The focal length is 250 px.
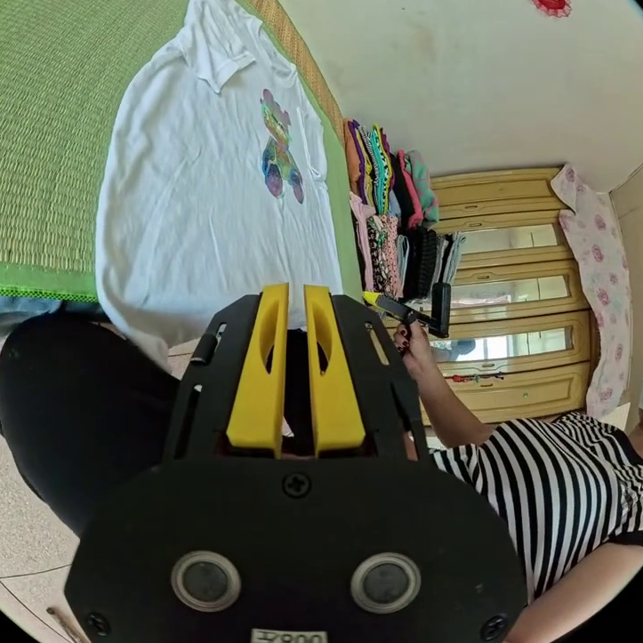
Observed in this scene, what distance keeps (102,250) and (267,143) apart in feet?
1.250

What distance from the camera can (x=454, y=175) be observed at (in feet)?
5.263

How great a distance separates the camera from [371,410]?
0.073 metres

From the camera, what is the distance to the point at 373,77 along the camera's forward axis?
80.0 cm

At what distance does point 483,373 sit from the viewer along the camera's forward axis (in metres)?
1.634

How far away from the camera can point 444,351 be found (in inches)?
68.41

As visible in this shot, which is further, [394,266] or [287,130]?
[394,266]

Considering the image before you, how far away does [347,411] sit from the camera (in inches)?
2.85

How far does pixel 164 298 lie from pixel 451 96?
1567mm

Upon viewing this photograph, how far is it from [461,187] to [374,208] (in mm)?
976

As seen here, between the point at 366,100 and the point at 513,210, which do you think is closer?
the point at 366,100

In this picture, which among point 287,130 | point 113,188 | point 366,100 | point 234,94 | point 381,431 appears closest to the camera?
point 381,431

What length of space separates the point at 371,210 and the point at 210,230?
110.4 centimetres

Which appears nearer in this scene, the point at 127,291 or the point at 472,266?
the point at 127,291

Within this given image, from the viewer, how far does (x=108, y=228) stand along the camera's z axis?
5.60 inches

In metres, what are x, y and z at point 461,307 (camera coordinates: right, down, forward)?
(1.016, -0.085, 1.668)

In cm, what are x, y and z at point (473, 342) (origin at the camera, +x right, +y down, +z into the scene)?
(111.6, 17.4, 165.7)

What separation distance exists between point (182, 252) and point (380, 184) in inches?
42.34

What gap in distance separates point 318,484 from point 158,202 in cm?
25.9

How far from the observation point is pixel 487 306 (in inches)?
62.91

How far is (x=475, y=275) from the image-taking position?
5.279ft

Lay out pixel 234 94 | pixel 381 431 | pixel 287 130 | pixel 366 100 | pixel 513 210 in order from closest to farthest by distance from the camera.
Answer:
pixel 381 431
pixel 234 94
pixel 287 130
pixel 366 100
pixel 513 210

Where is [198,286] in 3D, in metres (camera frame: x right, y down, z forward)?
(-0.129, -0.035, 0.241)
